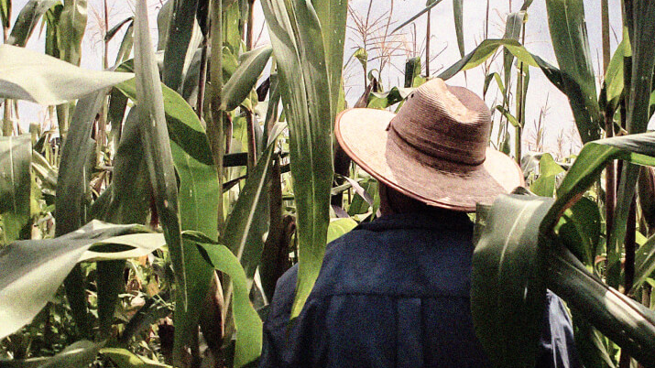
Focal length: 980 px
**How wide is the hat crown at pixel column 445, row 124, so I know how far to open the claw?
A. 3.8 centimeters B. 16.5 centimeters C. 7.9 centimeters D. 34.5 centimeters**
B

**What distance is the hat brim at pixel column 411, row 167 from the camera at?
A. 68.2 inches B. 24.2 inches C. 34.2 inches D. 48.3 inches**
A

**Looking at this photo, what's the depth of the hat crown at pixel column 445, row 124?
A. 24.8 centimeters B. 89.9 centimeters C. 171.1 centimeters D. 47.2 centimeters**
C

